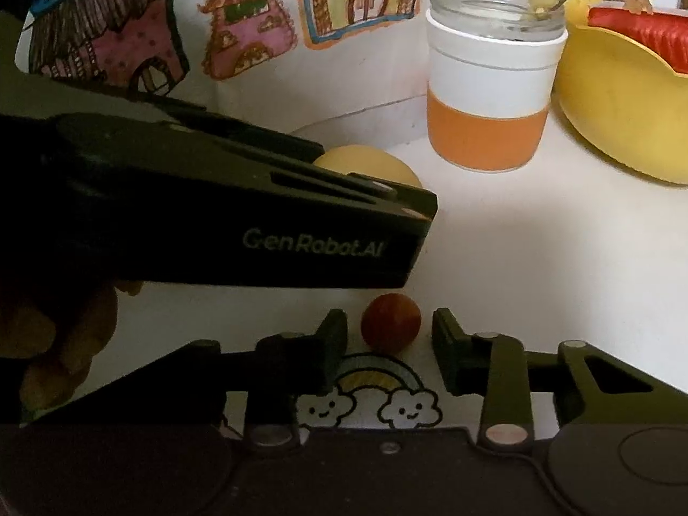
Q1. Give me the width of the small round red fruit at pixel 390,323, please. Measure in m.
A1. about 0.026 meters

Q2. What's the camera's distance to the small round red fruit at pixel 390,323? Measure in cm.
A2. about 15.9 centimeters

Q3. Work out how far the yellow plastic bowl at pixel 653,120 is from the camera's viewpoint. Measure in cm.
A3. about 19.7 centimeters

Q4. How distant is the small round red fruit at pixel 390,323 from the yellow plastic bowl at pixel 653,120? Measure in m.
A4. about 0.191 meters

